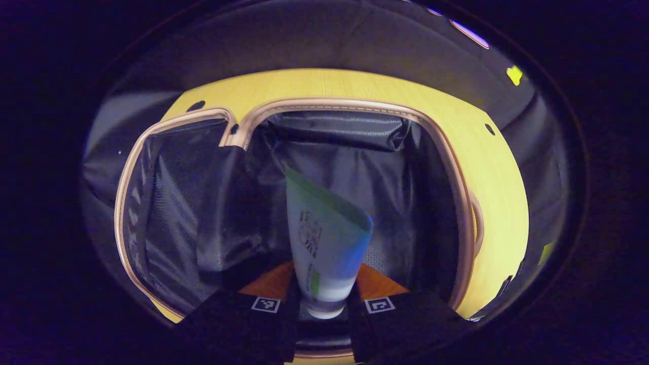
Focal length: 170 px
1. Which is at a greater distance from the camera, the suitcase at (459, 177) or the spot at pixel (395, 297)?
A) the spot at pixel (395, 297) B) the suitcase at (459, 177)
B
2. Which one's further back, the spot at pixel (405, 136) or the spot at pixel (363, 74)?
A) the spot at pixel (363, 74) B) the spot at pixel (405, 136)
A
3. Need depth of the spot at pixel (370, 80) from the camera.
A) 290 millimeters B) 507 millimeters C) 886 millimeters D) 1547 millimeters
A
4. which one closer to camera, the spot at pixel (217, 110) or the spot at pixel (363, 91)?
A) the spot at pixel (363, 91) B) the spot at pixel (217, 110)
B
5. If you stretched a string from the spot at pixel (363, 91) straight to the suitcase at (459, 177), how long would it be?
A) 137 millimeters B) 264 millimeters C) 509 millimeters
B
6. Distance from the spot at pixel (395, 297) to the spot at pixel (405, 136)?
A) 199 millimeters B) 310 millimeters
A
